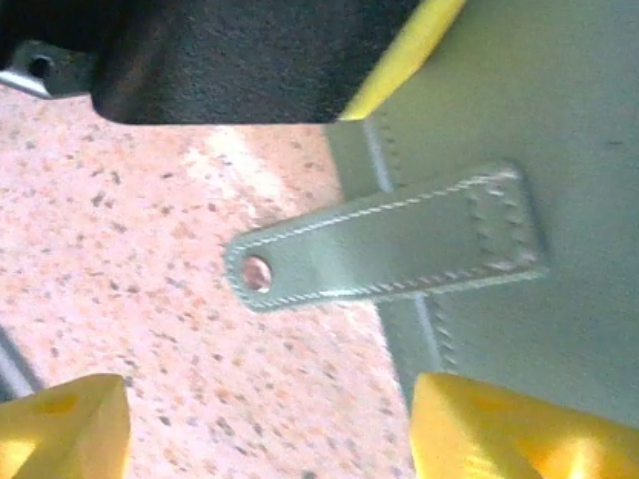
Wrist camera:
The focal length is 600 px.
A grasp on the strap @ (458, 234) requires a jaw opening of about 24 millimeters.
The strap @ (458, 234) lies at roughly 131 millimeters from the camera.
